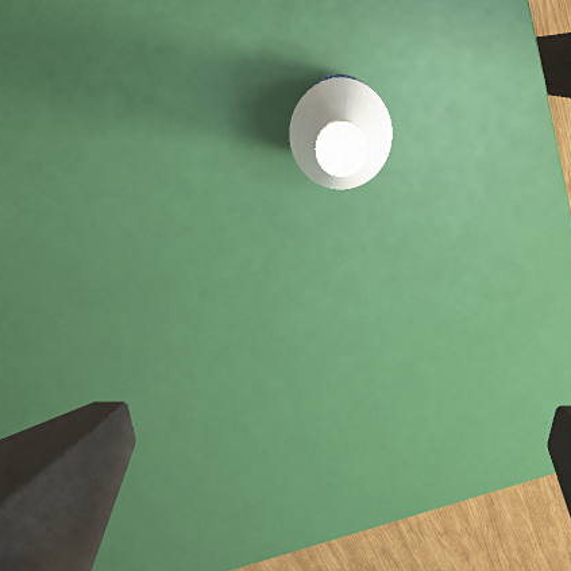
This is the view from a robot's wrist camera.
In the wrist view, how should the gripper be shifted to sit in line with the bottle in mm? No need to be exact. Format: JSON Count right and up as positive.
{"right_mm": -1, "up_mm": 24}
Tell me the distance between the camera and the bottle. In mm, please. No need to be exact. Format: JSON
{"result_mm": 303}
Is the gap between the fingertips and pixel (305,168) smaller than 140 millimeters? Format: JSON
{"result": false}
